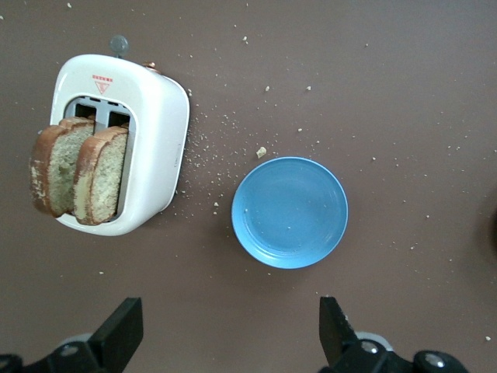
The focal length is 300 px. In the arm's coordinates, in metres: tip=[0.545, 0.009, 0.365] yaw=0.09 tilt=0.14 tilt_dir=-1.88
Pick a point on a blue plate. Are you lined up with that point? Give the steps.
Blue plate: at (289, 209)
Going straight down, the gripper lands at: (256, 180)
Gap right in the image: about 0.056 m
Gap up in the image: about -0.053 m
Image right, in the arm's axes = (cos(yaw), sin(yaw)) = (cos(0.09), sin(0.09)) = (0.996, 0.090)
Image up, in the arm's axes = (-sin(yaw), cos(yaw)) = (-0.090, 0.996)
Move = gap right * image right + gap up * image up = 0.056 * (0.996, 0.090) + (-0.053) * (-0.090, 0.996) = (0.061, -0.048) m
Goal = tip + move = (0.545, 0.009) + (0.061, -0.048) = (0.606, -0.039) m
Distance to move = sqrt(0.061^2 + (-0.048)^2) = 0.078 m
Lined up (within 0.02 m)? 0.078 >= 0.02, so no
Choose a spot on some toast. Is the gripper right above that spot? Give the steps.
Toast: at (56, 149)
Going straight down, the gripper lands at: (256, 180)
Gap right in the image: about -0.196 m
Gap up in the image: about 0.074 m
Image right, in the arm's axes = (cos(yaw), sin(yaw)) = (cos(0.09), sin(0.09)) = (0.996, 0.090)
Image up, in the arm's axes = (-sin(yaw), cos(yaw)) = (-0.090, 0.996)
Move = gap right * image right + gap up * image up = -0.196 * (0.996, 0.090) + 0.074 * (-0.090, 0.996) = (-0.202, 0.056) m
Goal = tip + move = (0.545, 0.009) + (-0.202, 0.056) = (0.343, 0.065) m
Distance to move = sqrt((-0.202)^2 + 0.056^2) = 0.210 m
Lined up (within 0.02 m)? 0.210 >= 0.02, so no
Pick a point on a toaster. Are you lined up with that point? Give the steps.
Toaster: at (119, 91)
Going straight down, the gripper lands at: (256, 180)
Gap right in the image: about -0.151 m
Gap up in the image: about 0.135 m
Image right, in the arm's axes = (cos(yaw), sin(yaw)) = (cos(0.09), sin(0.09)) = (0.996, 0.090)
Image up, in the arm's axes = (-sin(yaw), cos(yaw)) = (-0.090, 0.996)
Move = gap right * image right + gap up * image up = -0.151 * (0.996, 0.090) + 0.135 * (-0.090, 0.996) = (-0.163, 0.121) m
Goal = tip + move = (0.545, 0.009) + (-0.163, 0.121) = (0.382, 0.130) m
Distance to move = sqrt((-0.163)^2 + 0.121^2) = 0.203 m
Lined up (within 0.02 m)? 0.203 >= 0.02, so no
